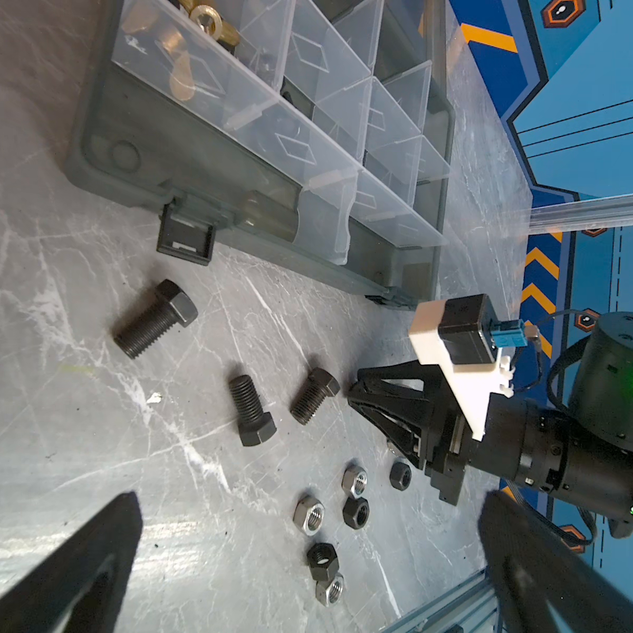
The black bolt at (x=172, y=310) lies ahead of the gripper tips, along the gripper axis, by 10.6 centimetres.
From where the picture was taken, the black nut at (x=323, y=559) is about 30.2 centimetres away.
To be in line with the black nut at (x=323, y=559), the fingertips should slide 1.2 centimetres right.
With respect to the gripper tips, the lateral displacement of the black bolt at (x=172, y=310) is 7.2 centimetres left.
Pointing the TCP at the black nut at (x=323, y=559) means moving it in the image down.
